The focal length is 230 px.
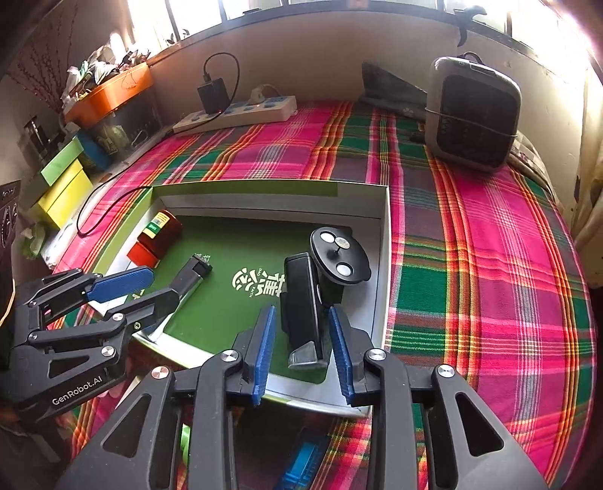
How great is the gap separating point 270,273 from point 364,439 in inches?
5.09

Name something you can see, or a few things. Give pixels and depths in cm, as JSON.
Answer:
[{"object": "black mount", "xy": [302, 298], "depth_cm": 12.1}]

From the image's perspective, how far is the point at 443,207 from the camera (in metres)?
0.185

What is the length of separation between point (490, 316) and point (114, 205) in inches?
19.08

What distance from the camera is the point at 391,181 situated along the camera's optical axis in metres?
0.213

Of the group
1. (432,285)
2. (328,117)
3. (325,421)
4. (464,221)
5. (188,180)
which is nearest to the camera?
(325,421)

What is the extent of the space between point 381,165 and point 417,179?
0.044 metres

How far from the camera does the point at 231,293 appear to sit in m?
0.162

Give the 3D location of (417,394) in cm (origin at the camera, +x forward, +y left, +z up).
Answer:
(6.2, -4.1, -4.9)

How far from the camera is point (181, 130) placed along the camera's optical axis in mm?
384

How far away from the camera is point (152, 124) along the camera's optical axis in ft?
1.528

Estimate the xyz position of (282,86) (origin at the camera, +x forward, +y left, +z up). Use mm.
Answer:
(377, 35, 333)

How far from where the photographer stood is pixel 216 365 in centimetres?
7.1

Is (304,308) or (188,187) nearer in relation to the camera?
(304,308)

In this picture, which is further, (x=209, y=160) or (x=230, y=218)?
(x=209, y=160)

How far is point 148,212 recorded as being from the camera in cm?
21.6

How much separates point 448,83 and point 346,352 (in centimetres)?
26.1

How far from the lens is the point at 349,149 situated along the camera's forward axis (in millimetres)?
258
